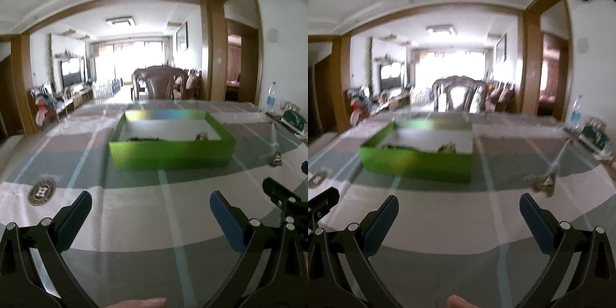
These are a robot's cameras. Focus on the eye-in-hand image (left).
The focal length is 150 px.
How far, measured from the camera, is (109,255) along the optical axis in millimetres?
164

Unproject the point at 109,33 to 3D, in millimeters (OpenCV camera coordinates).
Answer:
(-1613, -4432, 3816)

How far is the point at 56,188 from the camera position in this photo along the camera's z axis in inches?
10.46

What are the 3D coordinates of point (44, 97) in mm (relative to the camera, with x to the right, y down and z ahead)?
(-2291, -1172, 2237)

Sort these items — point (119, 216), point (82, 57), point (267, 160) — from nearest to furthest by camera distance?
1. point (119, 216)
2. point (267, 160)
3. point (82, 57)

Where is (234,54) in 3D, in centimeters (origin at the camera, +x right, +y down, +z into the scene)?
(328.6, -394.5, 418.4)

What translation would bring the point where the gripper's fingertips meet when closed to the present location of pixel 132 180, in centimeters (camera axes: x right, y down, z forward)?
(-4.1, 2.4, 16.7)

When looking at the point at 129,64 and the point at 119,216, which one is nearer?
the point at 119,216

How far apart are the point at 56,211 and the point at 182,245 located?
0.235m

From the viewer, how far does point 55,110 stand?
2.391 meters

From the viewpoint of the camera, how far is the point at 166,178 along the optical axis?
30.4 cm

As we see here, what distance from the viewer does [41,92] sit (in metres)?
2.342

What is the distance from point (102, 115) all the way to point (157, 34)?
5714 millimetres

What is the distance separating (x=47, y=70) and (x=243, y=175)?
13.975 ft

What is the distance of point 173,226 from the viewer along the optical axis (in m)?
0.209

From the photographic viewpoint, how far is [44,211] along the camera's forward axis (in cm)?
21.0

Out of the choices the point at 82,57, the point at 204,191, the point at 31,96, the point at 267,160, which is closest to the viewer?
the point at 204,191

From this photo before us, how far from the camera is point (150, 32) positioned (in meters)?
4.136

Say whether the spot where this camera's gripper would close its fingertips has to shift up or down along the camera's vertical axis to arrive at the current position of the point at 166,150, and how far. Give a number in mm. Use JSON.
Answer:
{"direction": "up", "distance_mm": 37}

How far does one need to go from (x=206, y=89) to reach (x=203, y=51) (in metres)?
0.741

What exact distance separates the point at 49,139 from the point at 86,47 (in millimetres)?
5909

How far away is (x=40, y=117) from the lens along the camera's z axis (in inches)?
89.33

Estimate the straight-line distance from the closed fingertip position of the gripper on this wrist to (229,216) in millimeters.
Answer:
75

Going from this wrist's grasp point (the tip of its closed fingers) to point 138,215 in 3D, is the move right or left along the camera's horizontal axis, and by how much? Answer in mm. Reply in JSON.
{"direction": "left", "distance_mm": 21}

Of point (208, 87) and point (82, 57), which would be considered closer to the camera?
point (208, 87)

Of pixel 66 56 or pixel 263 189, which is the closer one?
pixel 263 189

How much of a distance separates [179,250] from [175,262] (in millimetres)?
20
